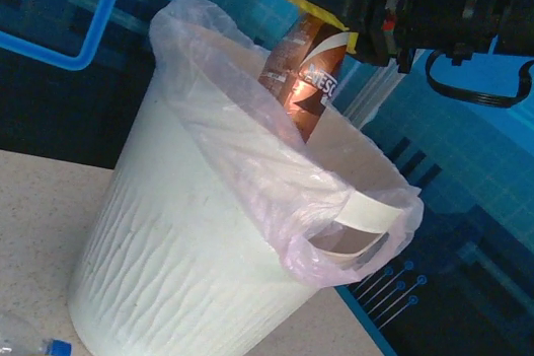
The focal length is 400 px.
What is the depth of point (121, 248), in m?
0.337
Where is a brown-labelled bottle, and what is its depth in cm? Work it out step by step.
Location: (299, 72)
Endpoints: (268, 58), (333, 90)
Span in pixels = √((333 - 268)² + (90 - 58)²) = 72 px
True span ≈ 5.6 cm
Distance from the camera = focal length × true span / span in pixels = 400 × 5.6 / 72 = 31.1 cm
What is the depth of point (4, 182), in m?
0.503
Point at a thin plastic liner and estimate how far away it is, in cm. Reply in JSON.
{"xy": [245, 135], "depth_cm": 24.3}
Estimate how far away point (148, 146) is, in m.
0.296
